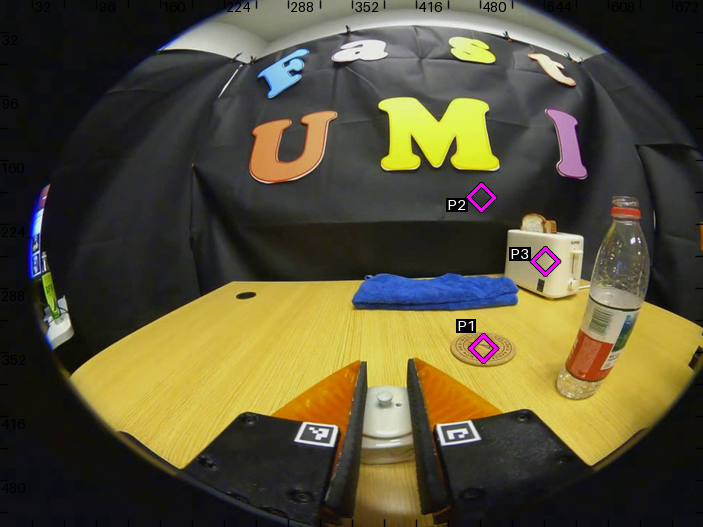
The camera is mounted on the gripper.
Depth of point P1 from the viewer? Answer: 248 mm
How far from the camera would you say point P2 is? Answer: 538 mm
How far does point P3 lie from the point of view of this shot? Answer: 360 mm
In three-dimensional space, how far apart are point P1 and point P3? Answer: 286 mm
